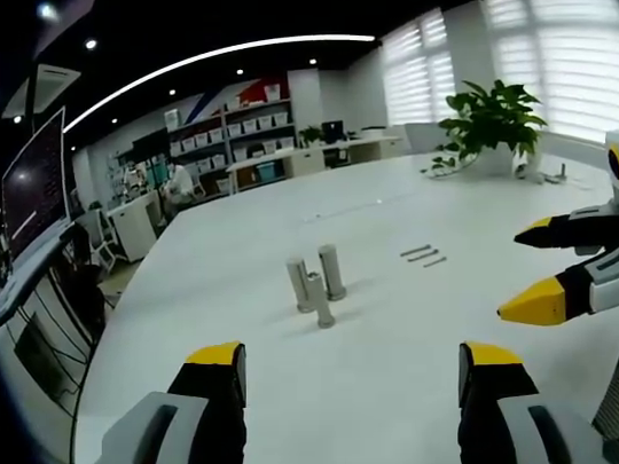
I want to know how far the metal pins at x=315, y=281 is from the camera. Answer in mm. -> 224
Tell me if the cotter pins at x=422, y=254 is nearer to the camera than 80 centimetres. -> Yes.
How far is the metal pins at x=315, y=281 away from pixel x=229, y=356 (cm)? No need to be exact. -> 14
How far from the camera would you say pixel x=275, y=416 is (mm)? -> 154
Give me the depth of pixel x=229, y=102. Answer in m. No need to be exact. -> 4.62
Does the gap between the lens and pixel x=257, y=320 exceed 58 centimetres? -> No.
